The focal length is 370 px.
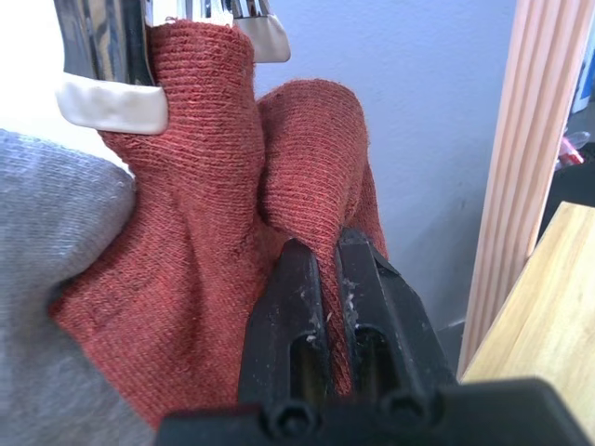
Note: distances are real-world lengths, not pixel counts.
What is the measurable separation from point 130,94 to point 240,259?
0.136 ft

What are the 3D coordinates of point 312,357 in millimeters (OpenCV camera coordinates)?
(2, 24, 65)

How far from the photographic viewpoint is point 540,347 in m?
0.244

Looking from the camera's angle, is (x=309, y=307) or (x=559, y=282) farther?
(x=559, y=282)

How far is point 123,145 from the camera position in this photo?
0.256ft

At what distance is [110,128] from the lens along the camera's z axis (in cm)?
7.6

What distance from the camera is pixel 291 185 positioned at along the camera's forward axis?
87 millimetres

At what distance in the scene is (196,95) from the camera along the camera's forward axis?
0.242ft

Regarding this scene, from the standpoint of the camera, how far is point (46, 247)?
0.089 meters

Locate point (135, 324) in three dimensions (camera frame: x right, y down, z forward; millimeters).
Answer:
(-39, 25, 86)

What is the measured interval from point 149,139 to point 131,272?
34 mm

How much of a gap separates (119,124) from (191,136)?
0.015m

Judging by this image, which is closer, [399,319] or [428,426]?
[428,426]

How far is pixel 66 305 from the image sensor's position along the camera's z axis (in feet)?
0.281

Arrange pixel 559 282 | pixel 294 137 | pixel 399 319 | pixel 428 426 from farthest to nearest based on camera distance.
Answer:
pixel 559 282, pixel 294 137, pixel 399 319, pixel 428 426

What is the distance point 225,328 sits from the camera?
8.9 cm

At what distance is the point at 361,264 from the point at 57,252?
0.240ft

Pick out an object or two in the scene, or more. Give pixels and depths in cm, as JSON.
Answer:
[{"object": "metal clip", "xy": [111, 103], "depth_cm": 7.3}, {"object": "grey sock", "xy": [56, 280], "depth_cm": 8.5}]
